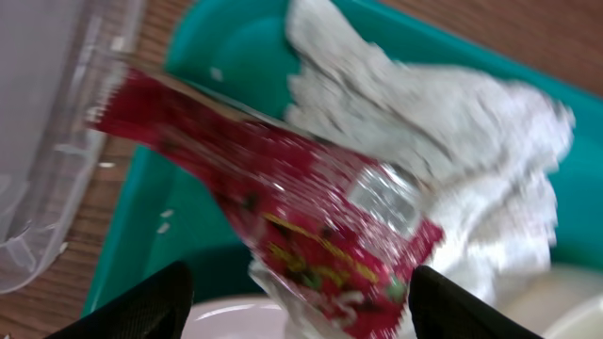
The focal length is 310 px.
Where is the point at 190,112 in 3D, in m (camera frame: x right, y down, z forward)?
(-0.037, -0.019, 0.100)

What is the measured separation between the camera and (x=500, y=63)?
0.136m

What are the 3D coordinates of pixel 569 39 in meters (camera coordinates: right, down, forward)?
(0.138, -0.068, 0.157)

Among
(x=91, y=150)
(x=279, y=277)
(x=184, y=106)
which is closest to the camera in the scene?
(x=184, y=106)

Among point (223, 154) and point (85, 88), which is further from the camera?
point (85, 88)

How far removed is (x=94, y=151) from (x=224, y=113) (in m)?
0.080

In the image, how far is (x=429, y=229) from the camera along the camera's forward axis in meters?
0.124

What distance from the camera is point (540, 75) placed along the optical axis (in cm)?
13.7

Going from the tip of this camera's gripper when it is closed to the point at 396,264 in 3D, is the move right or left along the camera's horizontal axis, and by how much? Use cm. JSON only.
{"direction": "right", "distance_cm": 3.8}

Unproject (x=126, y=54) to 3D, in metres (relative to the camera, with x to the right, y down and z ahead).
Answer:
(-0.081, -0.053, 0.139)

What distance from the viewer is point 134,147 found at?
14.6cm

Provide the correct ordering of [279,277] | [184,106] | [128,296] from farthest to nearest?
1. [279,277]
2. [184,106]
3. [128,296]

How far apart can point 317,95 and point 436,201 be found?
0.224 ft

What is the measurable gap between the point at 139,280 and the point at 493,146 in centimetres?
17.5

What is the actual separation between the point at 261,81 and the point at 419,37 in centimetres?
7.3

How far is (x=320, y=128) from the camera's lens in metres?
0.139

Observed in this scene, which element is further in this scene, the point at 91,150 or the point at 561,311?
the point at 91,150

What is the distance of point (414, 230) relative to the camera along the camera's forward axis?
122mm

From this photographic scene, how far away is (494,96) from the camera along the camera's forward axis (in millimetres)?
127

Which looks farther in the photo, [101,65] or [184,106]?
[101,65]

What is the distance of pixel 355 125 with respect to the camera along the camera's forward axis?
13.7 centimetres

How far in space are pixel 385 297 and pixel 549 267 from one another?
86mm

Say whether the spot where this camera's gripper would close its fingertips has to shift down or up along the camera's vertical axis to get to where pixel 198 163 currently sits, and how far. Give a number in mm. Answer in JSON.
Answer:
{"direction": "up", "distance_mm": 36}

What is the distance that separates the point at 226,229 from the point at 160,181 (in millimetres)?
38

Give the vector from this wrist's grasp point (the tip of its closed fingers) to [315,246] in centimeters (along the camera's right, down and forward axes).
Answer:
(0.6, -0.4, 2.4)

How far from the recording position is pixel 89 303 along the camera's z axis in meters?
0.137

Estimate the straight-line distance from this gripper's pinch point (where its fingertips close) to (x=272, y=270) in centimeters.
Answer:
2.8
